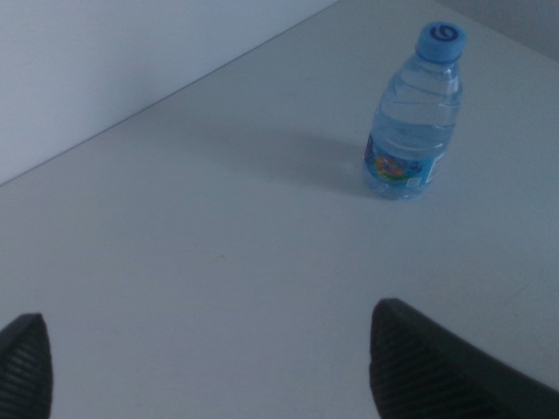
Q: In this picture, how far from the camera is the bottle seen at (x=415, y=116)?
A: ~42.1 cm
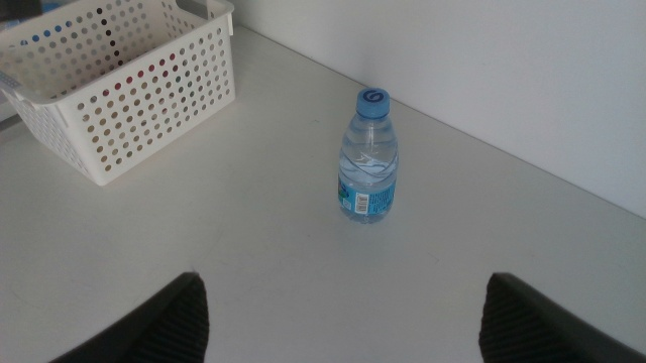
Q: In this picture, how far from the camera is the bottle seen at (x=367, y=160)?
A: ~45.6 cm
